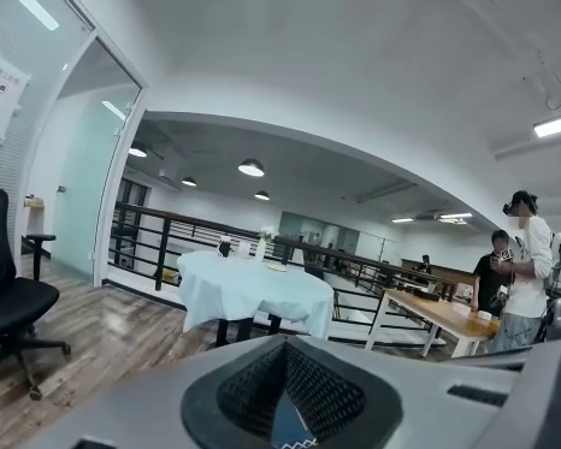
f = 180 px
Input: Is the table at pixel x=249, y=285 less than 46 centimeters away from where the picture was taken? Yes or no?
Output: no
